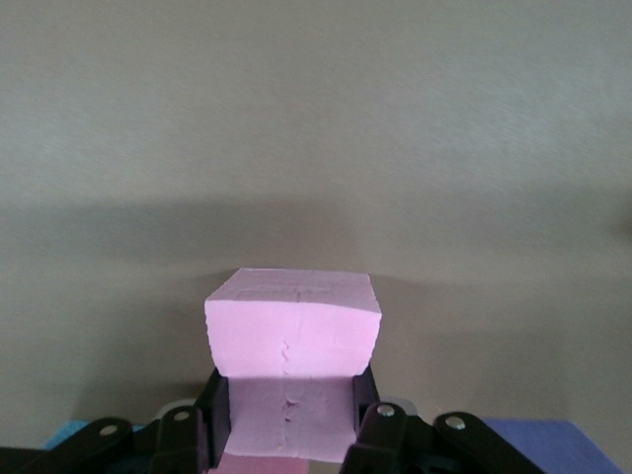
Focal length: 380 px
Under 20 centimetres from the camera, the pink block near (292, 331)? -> yes
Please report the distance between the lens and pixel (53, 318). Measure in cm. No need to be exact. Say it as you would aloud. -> twenty centimetres
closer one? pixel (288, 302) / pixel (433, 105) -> pixel (288, 302)
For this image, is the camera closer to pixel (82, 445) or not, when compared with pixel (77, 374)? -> yes
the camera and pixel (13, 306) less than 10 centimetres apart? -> no
